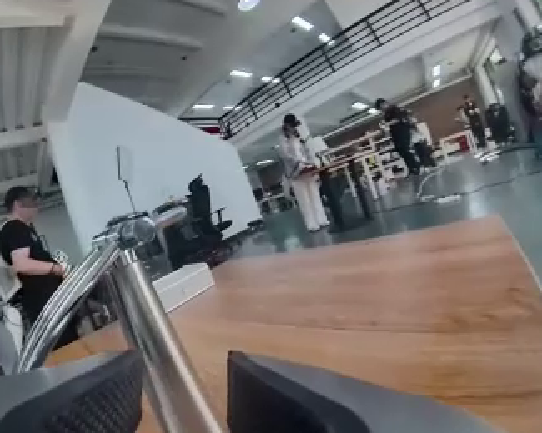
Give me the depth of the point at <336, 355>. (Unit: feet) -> 1.1
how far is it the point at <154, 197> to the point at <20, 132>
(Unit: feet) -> 6.9
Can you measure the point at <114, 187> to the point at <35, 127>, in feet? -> 4.7
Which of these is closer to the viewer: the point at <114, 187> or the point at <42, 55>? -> point at <42, 55>
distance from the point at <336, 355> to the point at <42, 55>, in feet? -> 9.6
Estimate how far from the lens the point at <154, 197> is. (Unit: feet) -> 11.2
